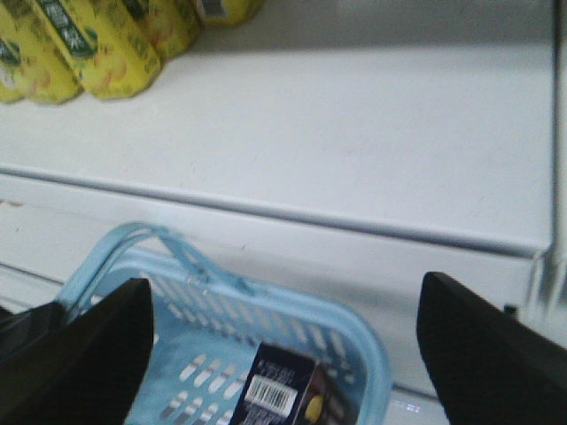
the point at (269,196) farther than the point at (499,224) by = 2.0 in
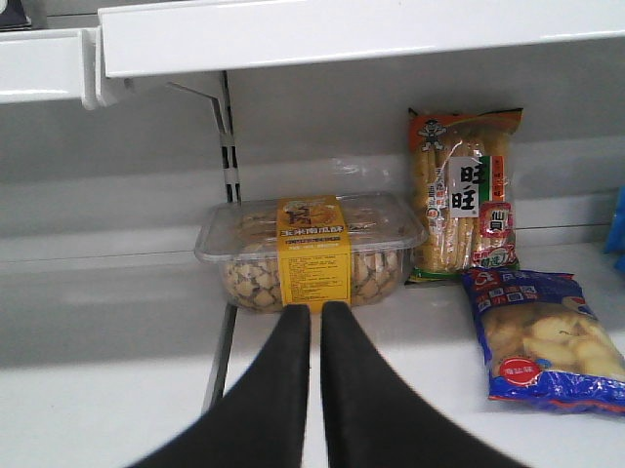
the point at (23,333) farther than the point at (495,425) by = 6.2 in
